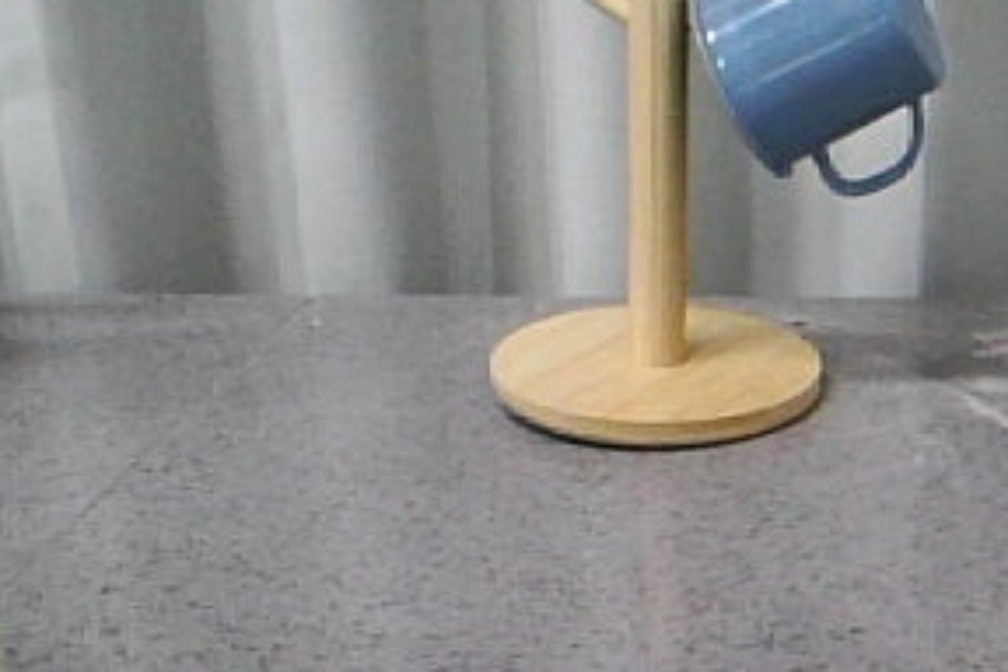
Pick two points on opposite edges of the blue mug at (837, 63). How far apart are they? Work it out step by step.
Actual span ≈ 7.3 cm
Endpoints: (732, 114), (928, 21)
Span in the image = √((928 − 732)² + (114 − 21)²) = 217 px
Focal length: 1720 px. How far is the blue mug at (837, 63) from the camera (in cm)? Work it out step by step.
Distance from the camera = focal length × actual span / span in the image = 1720 × 7.3 / 217 = 57.9 cm
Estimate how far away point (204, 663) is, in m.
0.464
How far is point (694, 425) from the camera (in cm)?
60.1
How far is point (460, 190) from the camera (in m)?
0.792
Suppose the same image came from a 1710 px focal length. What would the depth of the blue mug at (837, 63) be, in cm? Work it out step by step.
Distance from the camera = focal length × actual span / span in the image = 1710 × 7.3 / 217 = 57.5 cm
